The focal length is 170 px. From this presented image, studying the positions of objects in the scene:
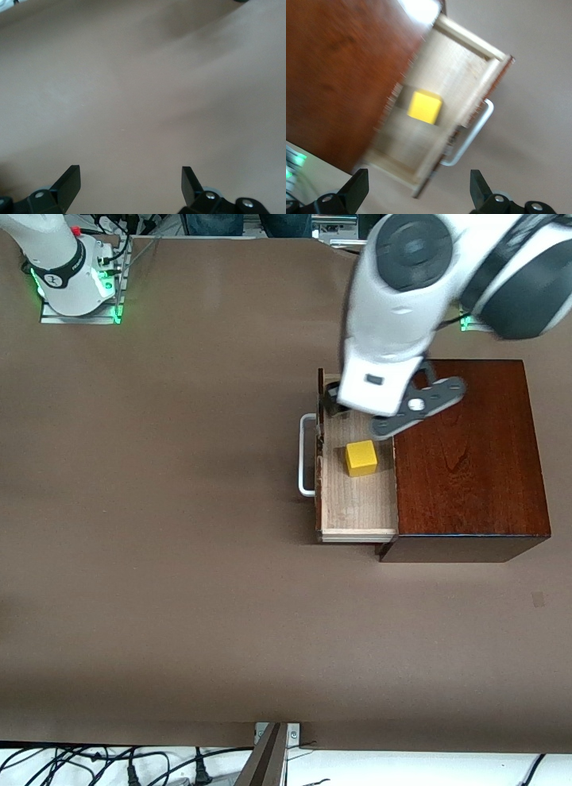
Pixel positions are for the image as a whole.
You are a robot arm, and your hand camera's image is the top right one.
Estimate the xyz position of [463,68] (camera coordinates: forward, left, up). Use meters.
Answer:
(0.346, -0.066, 0.081)

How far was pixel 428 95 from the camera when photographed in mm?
322

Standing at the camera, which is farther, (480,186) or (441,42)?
(441,42)

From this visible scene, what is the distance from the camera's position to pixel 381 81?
278 mm

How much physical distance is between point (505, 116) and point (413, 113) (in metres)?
0.281

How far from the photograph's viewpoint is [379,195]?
58.3cm

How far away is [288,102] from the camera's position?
0.305 m

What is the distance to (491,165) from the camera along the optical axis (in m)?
0.515

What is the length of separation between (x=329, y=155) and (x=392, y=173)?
0.412 ft

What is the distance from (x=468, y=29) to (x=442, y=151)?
1.013ft

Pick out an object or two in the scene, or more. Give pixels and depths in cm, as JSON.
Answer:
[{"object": "block", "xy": [425, 107], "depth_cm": 32.5}, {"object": "handle", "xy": [473, 134], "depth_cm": 35.0}, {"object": "drawer", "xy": [397, 147], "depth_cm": 39.8}, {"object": "box", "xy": [335, 66], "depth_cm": 28.0}]

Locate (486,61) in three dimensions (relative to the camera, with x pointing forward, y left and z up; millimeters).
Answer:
(338, -110, 94)

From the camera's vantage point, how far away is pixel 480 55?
33.4 cm

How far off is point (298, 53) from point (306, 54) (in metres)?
0.014

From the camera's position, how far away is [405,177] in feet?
1.217

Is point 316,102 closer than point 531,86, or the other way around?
point 316,102

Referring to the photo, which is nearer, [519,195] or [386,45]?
[386,45]

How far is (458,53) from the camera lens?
0.337m
